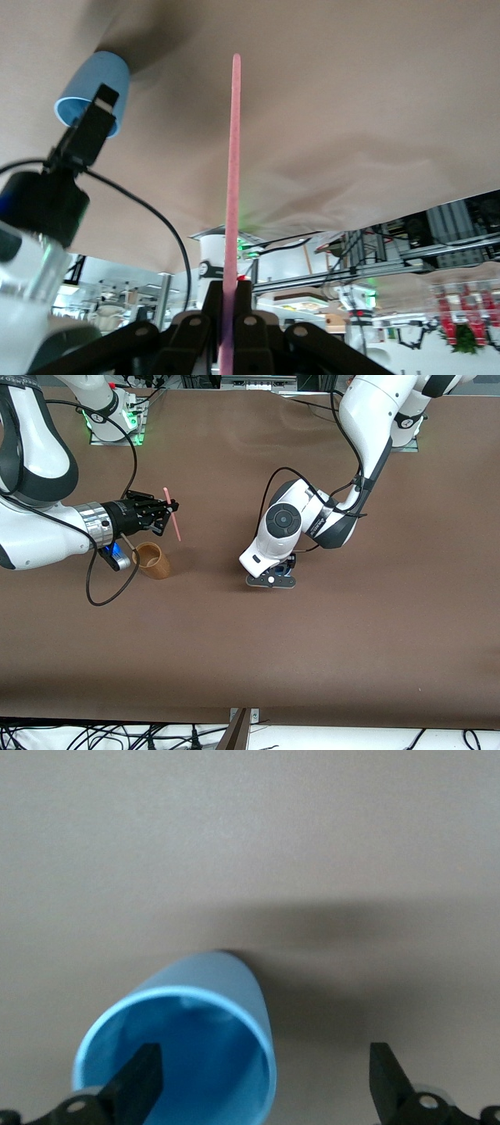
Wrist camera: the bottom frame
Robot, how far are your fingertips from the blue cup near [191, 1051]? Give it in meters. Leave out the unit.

0.063

